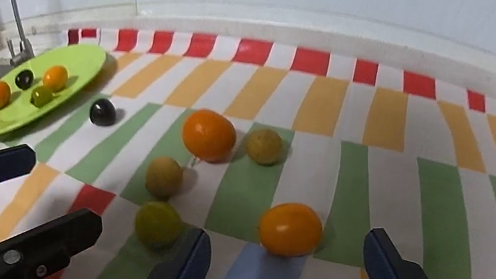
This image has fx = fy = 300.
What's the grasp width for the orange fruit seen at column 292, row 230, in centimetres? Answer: 3.5 centimetres.
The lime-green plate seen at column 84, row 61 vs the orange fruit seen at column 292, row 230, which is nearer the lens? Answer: The orange fruit.
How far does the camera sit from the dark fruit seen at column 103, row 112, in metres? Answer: 0.245 metres.
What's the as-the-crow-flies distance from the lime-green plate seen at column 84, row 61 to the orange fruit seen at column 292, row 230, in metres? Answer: 0.378 metres.
